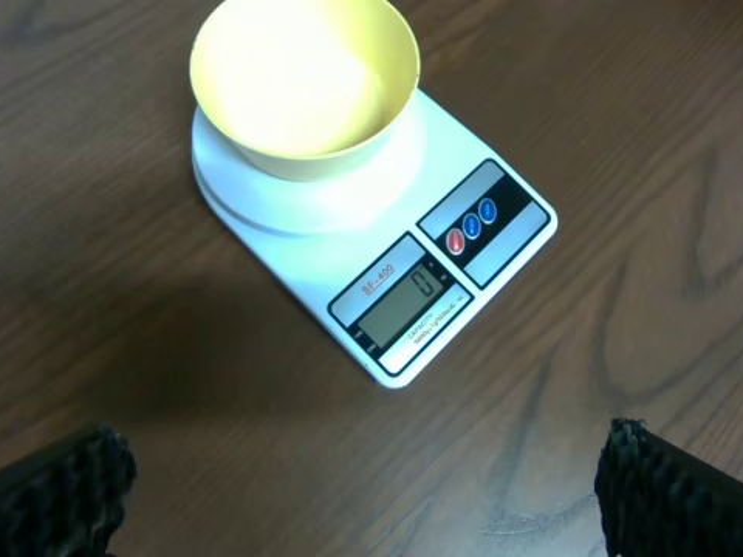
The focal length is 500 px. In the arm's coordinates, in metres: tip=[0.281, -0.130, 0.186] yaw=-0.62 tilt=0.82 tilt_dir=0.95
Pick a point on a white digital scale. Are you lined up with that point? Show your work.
White digital scale: at (393, 242)
Going straight down, the gripper lands at: (363, 466)
Gap right in the picture: about 0.015 m
Gap up in the picture: about 0.123 m
Picture right, in the arm's axes = (cos(yaw), sin(yaw)) = (cos(-0.62), sin(-0.62)) = (0.814, -0.581)
Picture up, in the arm's axes = (-sin(yaw), cos(yaw)) = (0.581, 0.814)
Move = gap right * picture right + gap up * picture up = 0.015 * (0.814, -0.581) + 0.123 * (0.581, 0.814) = (0.084, 0.091) m
New position = tip + move = (0.281, -0.130) + (0.084, 0.091) = (0.365, -0.039) m
Length of the move = sqrt(0.084^2 + 0.091^2) = 0.124 m
Lined up (within 0.02 m)? 0.124 >= 0.02, so no
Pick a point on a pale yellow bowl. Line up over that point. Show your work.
Pale yellow bowl: at (305, 64)
Going straight down, the gripper lands at: (363, 466)
Gap right in the picture: about -0.038 m
Gap up in the picture: about 0.229 m
Picture right, in the arm's axes = (cos(yaw), sin(yaw)) = (cos(-0.62), sin(-0.62)) = (0.814, -0.581)
Picture up, in the arm's axes = (-sin(yaw), cos(yaw)) = (0.581, 0.814)
Move = gap right * picture right + gap up * picture up = -0.038 * (0.814, -0.581) + 0.229 * (0.581, 0.814) = (0.102, 0.208) m
New position = tip + move = (0.281, -0.130) + (0.102, 0.208) = (0.383, 0.078) m
Length of the move = sqrt(0.102^2 + 0.208^2) = 0.232 m
Lined up to begin with (within 0.02 m)? 0.232 >= 0.02, so no
